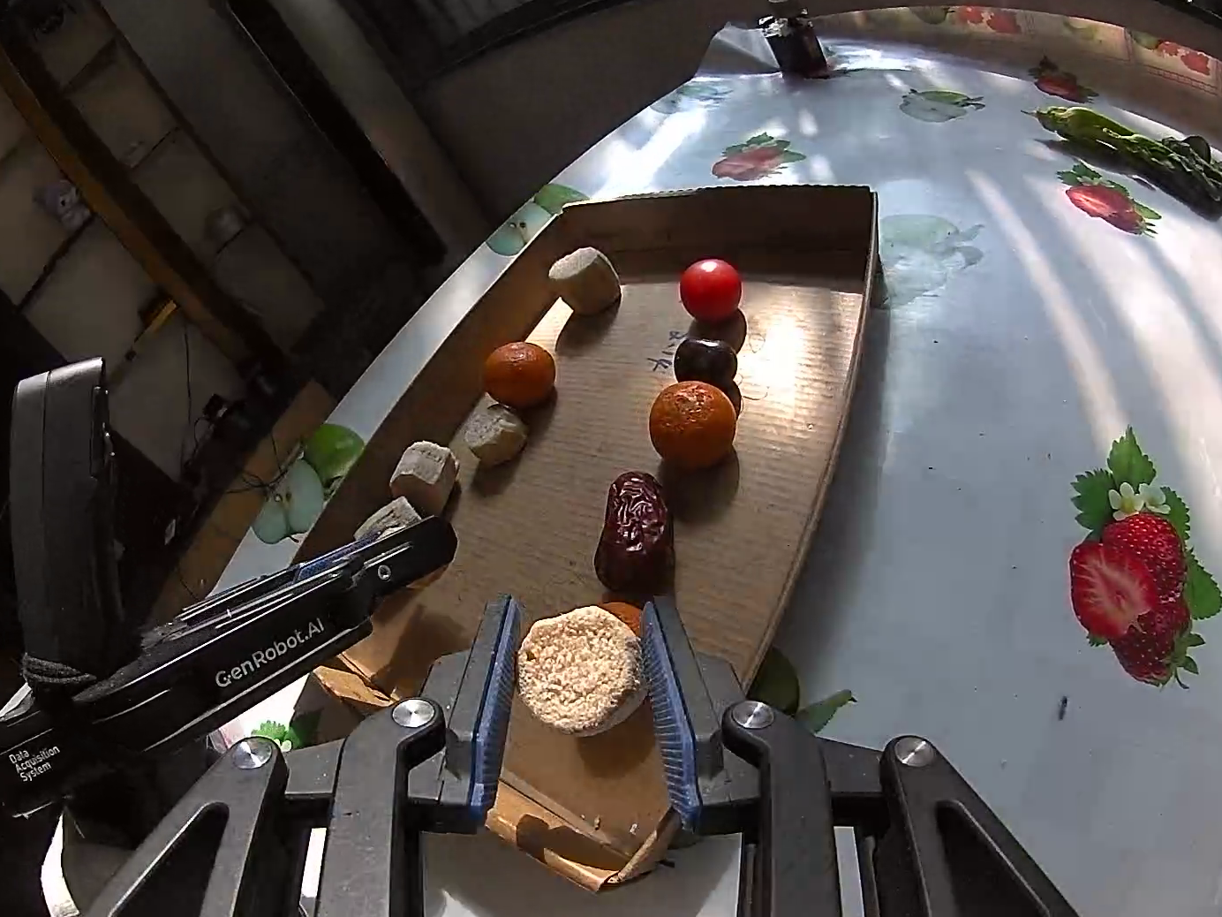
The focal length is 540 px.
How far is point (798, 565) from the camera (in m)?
0.13
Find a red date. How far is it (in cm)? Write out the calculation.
Location: (634, 558)
Edges: (602, 532), (672, 532)
Size in pixels = 672 - 602 = 70 px
Actual size ≈ 2.2 cm
Distance from the camera = focal length * actual size / size in pixels = 540 * 2.2 / 70 = 17.0 cm
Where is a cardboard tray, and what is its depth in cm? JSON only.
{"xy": [584, 806], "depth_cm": 14.7}
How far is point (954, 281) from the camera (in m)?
0.20
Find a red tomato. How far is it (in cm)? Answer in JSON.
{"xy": [712, 283], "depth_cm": 23.0}
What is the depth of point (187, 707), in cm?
8.8
